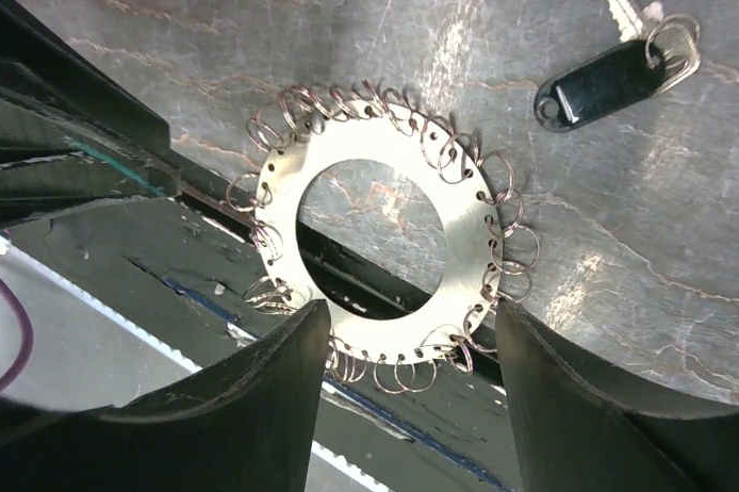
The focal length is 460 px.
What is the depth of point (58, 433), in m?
0.041
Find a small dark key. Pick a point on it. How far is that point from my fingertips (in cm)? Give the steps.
Where the fingertips would meet: pixel (411, 311), depth ≈ 14.9 cm
Small dark key: pixel (616, 80), depth ≈ 17.1 cm
Ahead = object depth - fingertip depth = 17.1 - 14.9 = 2.2 cm
Right of the fingertips ≈ 7.6 cm
Down from the fingertips ≈ -8.4 cm
Total distance = √(ahead² + right² + down²) = √(2.2² + 7.6² + (-8.4)²) = 11.5 cm
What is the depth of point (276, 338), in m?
0.111
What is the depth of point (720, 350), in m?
0.196
